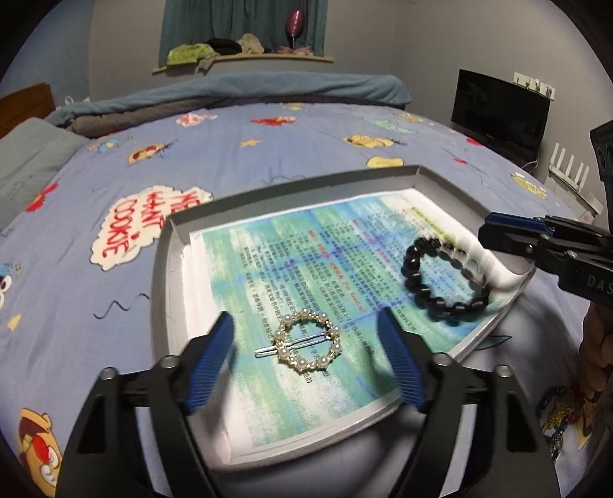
Q1. Hey, which is nearer the camera, the surface at (212, 66) or the surface at (377, 407)?
A. the surface at (377, 407)
B. the surface at (212, 66)
A1. A.

Q2. Range to the surface at (457, 129)?
A. 135 centimeters
B. 293 centimeters
A2. A.

Q3. How far is the surface at (422, 379) located from the surface at (323, 252)?
A. 14 centimeters
B. 9 centimeters
A3. A.

Q4. Which has the larger distance to the camera, the surface at (404, 92) or the surface at (323, 252)?
A. the surface at (323, 252)
B. the surface at (404, 92)
A4. B.

